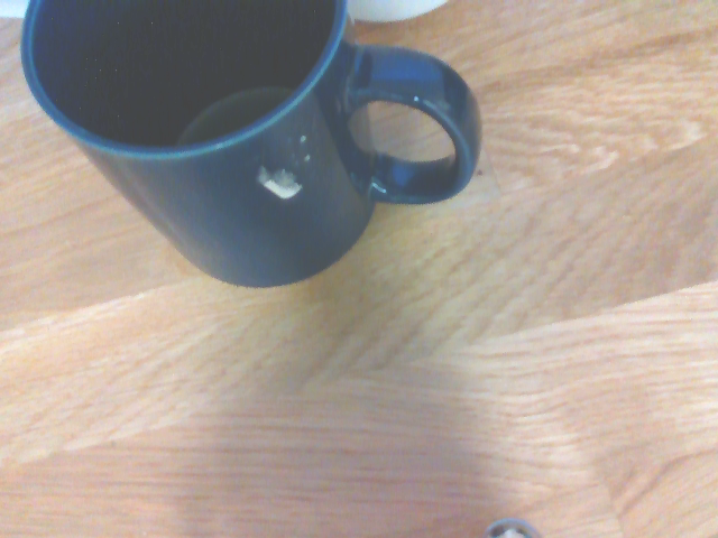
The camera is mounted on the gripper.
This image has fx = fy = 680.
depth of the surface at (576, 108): 25 cm
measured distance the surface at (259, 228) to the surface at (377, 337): 6 cm
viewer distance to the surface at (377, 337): 23 cm
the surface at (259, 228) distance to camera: 20 cm
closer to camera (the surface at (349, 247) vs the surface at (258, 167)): the surface at (258, 167)
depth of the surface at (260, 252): 21 cm
